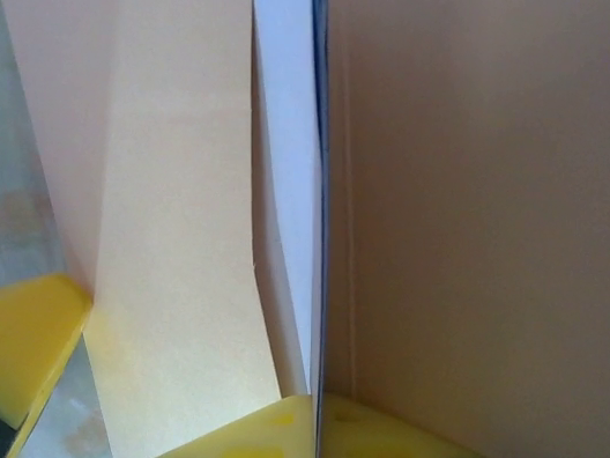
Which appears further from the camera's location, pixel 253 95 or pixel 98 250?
pixel 98 250

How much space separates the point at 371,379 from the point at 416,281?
0.074ft

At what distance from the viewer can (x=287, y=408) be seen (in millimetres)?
82

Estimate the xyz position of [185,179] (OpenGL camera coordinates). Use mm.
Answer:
(-26, 11, -99)

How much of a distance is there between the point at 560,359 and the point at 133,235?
10.1 centimetres

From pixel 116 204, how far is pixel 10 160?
65 mm

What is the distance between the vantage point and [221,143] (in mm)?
90

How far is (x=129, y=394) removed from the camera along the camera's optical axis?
0.487ft

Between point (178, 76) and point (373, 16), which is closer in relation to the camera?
point (373, 16)

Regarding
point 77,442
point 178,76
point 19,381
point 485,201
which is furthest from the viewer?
point 77,442

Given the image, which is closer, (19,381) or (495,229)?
(495,229)

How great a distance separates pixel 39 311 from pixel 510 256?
12.5 cm

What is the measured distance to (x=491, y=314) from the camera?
6.5cm

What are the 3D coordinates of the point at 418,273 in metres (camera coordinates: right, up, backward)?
(0.017, -0.007, -0.068)

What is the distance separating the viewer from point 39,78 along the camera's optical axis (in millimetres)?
126

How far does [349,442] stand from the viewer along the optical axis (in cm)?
7.0

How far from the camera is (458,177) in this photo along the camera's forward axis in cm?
6.3

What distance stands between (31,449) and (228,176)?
253 mm

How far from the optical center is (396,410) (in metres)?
0.078

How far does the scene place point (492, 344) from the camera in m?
0.065

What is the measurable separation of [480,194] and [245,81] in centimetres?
4.5

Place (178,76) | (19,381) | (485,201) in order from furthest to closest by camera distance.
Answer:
(19,381), (178,76), (485,201)

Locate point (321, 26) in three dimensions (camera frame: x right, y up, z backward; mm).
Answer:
(2, 29, -65)
